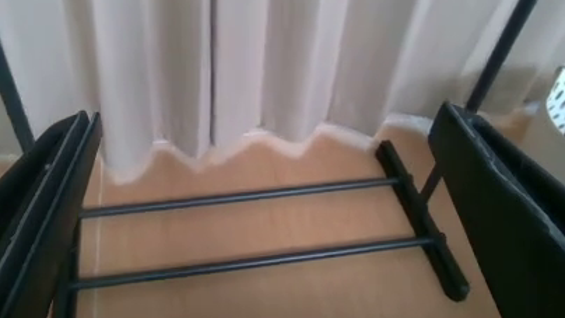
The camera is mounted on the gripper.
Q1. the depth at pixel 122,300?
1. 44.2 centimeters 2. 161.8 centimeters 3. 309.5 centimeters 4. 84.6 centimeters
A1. 4

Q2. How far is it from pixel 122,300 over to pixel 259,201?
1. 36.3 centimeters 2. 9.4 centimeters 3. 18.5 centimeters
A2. 1

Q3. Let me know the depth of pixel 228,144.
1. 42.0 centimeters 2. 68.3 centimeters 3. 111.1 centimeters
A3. 3

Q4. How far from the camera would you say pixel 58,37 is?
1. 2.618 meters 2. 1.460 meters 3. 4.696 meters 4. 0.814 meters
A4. 4

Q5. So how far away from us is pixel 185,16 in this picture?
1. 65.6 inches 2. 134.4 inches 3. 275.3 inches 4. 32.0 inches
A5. 4

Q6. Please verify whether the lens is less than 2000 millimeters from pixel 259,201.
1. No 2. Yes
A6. 2

